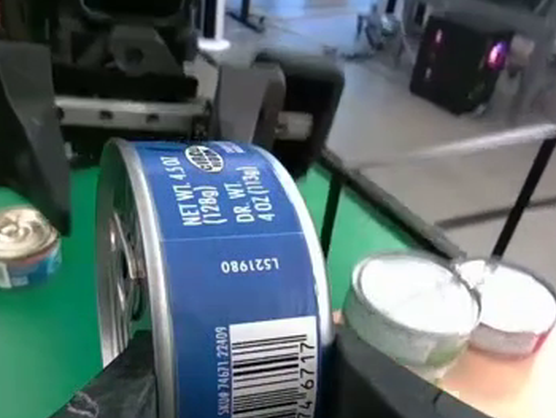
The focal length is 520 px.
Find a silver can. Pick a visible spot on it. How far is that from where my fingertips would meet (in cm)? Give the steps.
Where the fingertips would meet: at (254, 357), depth ≈ 10.9 cm
Silver can: at (412, 309), depth ≈ 33.2 cm
Forward = object depth - fingertip depth = 33.2 - 10.9 = 22.3 cm
Right of the fingertips ≈ 12.3 cm
Down from the fingertips ≈ 0.7 cm
Straight-line distance = √(forward² + right² + down²) = √(22.3² + 12.3² + 0.7²) = 25.5 cm
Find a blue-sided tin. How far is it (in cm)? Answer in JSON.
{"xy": [210, 264], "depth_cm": 8.8}
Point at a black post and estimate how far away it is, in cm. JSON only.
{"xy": [548, 143], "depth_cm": 40.1}
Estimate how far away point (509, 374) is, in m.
0.37
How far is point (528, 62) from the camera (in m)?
3.03
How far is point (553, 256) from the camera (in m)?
2.10
